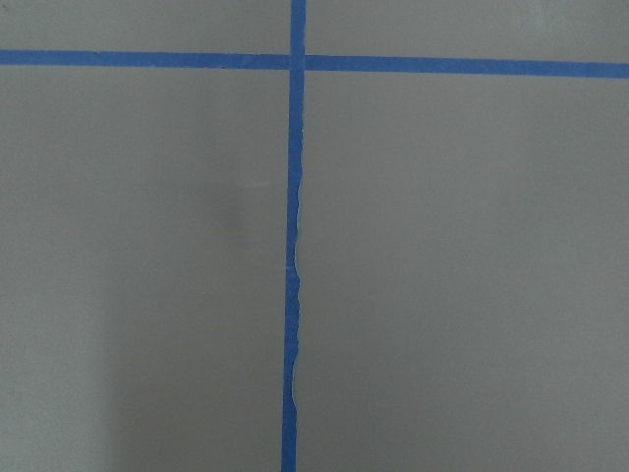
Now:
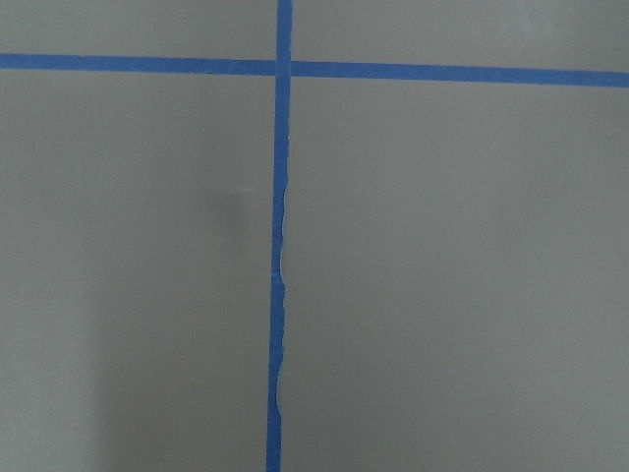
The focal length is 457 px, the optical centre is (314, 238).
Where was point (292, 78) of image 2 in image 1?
[306, 72]
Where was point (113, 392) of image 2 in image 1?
[129, 386]
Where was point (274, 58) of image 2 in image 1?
[288, 52]
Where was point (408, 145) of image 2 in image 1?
[422, 137]
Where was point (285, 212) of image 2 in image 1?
[299, 206]
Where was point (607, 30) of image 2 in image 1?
[621, 22]
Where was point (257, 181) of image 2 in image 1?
[271, 175]
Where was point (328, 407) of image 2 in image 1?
[343, 400]
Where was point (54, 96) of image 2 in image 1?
[70, 92]
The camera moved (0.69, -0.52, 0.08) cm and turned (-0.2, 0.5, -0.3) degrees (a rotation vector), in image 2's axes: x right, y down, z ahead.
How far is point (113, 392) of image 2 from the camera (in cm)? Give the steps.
In image 1: (129, 386)
Lens distortion: small
Corrected for the turn = (129, 386) rotated by (0.2, -0.5, 0.3) degrees = (124, 384)
Parallax in x = 124 - 113 = 11 px
Pixels from centre = 124 - 314 = -190 px
Depth = (focal length * move right - pixels from centre * move ahead) / parallax = (457 * 0.69 - (-190) * 0.08) / 11 = (315.33 - (-15.2)) / 11 = 330.53 / 11 = 30.0 cm
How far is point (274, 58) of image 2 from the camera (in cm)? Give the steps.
In image 1: (288, 52)
Lens distortion: small
Corrected for the turn = (288, 52) rotated by (0.2, -0.5, 0.3) degrees = (285, 50)
Parallax in x = 285 - 274 = 11 px
Pixels from centre = 285 - 314 = -29 px
Depth = (focal length * move right - pixels from centre * move ahead) / parallax = (457 * 0.69 - (-29) * 0.08) / 11 = (315.33 - (-2.32)) / 11 = 317.65 / 11 = 28.9 cm
